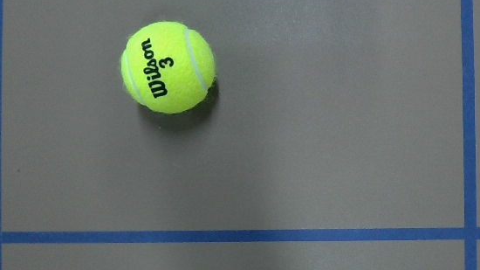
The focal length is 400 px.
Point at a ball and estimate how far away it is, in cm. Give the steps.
Location: (168, 64)
Edges: (127, 44), (207, 89)
Span in pixels = sqrt((207 - 127)**2 + (89 - 44)**2) = 92 px
Physical span ~ 6.5 cm
Distance from the camera = focal length * physical span / span in pixels = 400 * 6.5 / 92 = 28.3 cm
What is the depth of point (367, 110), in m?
0.338
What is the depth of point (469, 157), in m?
0.335
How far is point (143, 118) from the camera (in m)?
0.343
